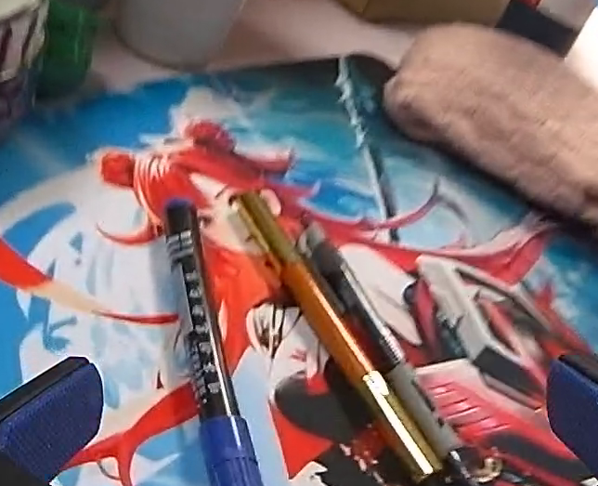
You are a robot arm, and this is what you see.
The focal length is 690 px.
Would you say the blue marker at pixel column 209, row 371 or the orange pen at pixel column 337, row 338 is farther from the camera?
The orange pen.
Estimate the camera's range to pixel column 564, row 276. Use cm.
36.6 cm.
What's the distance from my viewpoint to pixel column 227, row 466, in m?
0.197 m.
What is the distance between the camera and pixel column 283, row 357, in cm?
25.2 cm.
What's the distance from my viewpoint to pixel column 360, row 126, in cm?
40.3 cm.
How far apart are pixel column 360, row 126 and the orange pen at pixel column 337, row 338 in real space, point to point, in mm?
181 mm.
